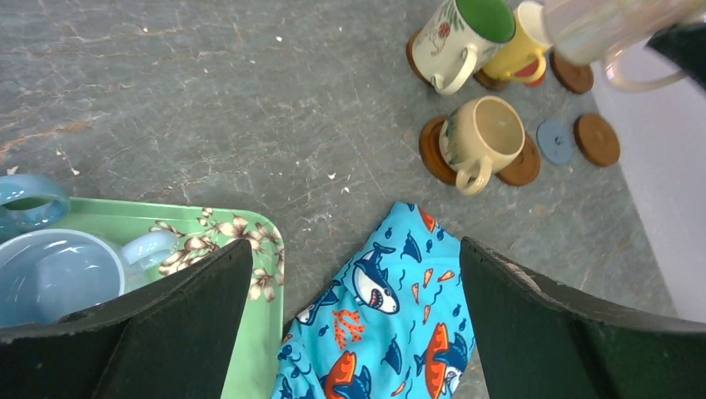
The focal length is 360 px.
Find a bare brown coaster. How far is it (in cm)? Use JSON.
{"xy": [430, 151], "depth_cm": 51.3}
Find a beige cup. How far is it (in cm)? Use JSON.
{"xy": [481, 137], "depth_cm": 43.7}
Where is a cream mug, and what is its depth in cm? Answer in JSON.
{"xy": [469, 29], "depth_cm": 45.1}
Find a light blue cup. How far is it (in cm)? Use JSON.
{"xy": [67, 270], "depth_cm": 31.8}
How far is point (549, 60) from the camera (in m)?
0.706
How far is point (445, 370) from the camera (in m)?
0.408
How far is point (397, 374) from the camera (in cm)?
36.9
